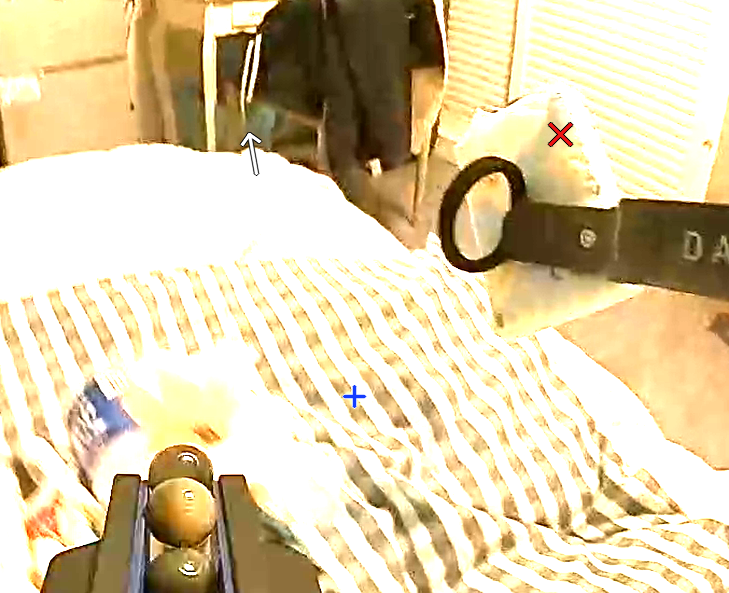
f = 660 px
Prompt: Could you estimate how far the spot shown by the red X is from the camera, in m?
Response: Around 0.206 m.

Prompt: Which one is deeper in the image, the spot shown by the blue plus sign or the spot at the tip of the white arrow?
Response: That's the spot at the tip of the white arrow.

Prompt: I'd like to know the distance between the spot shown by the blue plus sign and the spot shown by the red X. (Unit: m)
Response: It's about 0.243 m.

